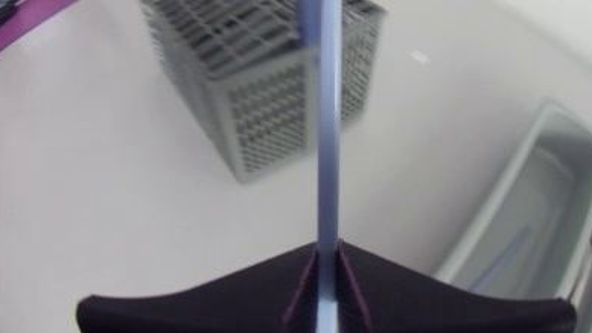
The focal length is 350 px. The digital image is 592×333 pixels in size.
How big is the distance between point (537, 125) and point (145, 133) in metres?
0.380

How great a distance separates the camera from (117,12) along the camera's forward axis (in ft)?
1.612

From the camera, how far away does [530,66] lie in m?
0.394

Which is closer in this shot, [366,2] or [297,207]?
[366,2]

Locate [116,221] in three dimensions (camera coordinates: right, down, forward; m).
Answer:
(-0.161, 0.049, 0.277)

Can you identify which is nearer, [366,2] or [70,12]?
[366,2]

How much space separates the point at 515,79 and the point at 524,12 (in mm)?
213

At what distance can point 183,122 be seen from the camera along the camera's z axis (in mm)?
340

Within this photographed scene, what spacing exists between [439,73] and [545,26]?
29.3 cm

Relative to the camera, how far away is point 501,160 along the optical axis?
0.303 meters

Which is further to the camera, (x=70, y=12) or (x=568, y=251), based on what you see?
(x=70, y=12)

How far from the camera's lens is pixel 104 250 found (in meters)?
0.261

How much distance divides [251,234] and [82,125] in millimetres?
247

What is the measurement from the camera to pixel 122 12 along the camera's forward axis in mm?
489

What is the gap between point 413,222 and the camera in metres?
0.271

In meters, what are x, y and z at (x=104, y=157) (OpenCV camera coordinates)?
(-0.198, -0.008, 0.318)

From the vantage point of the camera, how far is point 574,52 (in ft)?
1.389

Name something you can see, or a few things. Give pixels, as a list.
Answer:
- thin blue utensil [326,84]
